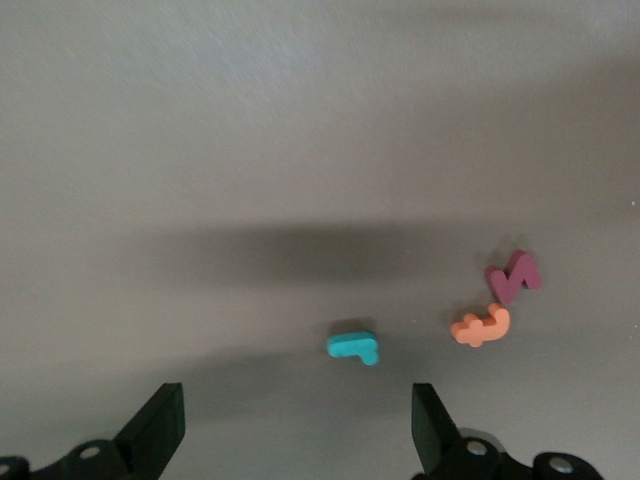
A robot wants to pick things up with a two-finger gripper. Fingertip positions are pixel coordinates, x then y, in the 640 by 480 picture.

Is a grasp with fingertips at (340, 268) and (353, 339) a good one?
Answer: No

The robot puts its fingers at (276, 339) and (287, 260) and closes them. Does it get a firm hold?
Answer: No

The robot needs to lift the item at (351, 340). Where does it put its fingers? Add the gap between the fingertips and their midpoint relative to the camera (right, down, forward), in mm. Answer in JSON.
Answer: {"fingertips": [[302, 351], [398, 336]], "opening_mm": 53, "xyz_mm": [15, 54, 212]}

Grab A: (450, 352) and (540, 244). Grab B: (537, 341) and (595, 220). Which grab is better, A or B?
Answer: A

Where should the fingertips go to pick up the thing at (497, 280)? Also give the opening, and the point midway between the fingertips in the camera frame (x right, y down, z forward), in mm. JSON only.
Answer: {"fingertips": [[456, 352], [536, 243]], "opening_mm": 74, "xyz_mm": [95, 31, 214]}

